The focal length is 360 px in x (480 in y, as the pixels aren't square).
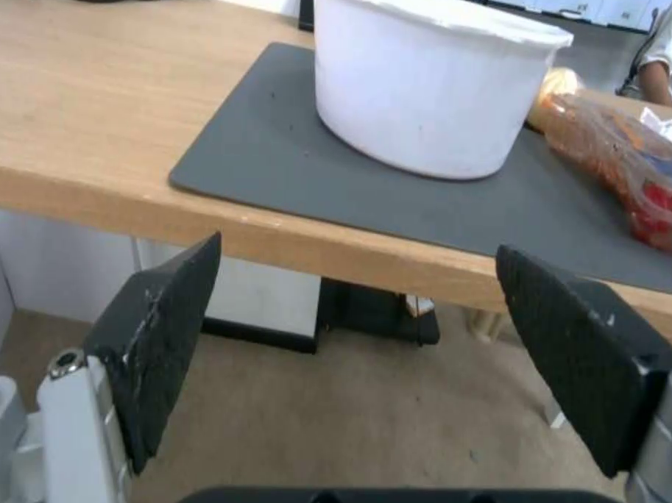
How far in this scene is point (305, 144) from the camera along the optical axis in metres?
0.317

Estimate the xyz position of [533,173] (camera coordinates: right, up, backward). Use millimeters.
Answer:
(199, 59, -366)

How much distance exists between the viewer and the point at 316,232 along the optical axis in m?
0.243

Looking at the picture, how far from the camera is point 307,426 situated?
1025 millimetres

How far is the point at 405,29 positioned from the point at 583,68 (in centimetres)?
329.1

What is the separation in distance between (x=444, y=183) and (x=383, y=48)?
101 millimetres

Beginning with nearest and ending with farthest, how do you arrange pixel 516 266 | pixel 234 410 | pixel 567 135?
pixel 516 266, pixel 567 135, pixel 234 410

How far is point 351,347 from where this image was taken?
1250 millimetres

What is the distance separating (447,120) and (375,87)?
0.060m

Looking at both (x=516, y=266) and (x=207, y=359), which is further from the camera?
(x=207, y=359)

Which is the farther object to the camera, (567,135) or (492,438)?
(492,438)

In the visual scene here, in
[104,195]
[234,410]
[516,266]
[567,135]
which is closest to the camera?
[516,266]

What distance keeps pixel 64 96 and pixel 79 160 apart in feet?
0.328

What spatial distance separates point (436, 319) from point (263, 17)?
0.980m

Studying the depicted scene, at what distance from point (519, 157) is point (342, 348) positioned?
92.4 centimetres

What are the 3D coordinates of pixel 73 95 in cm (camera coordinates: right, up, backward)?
(-23.4, 10.4, -31.6)

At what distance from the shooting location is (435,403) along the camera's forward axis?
3.775 feet

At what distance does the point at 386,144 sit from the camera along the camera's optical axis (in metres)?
0.300

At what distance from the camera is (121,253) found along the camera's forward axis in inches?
39.94

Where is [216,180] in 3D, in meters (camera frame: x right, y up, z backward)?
(-0.085, 0.038, -0.255)

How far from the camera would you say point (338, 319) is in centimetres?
125.8

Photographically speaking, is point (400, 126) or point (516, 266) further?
point (400, 126)

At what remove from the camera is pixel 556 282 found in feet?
0.319
